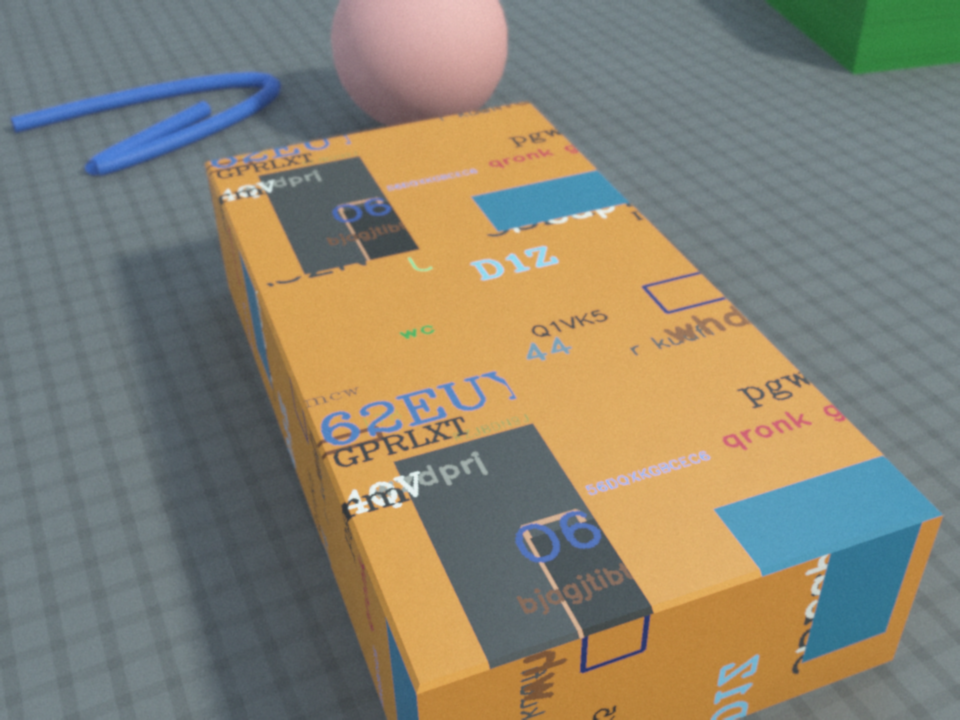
[request] Need depth of the spot at pixel (326, 553) from the camera.
[reply] Around 21.7 cm.
[request] Give me the range from the camera to the box at (552, 437).
[reply] Somewhere near 18.5 cm.
[request] How far into the scene is the spot at pixel (434, 639), counting from the camera?
[reply] Looks like 15.2 cm.
[request] Which is the closer of the two, the spot at pixel (596, 122) or the spot at pixel (565, 516)?
[reply] The spot at pixel (565, 516) is in front.
[request] What depth does the camera see the spot at pixel (192, 110) at?
[reply] I'd estimate 36.8 cm.
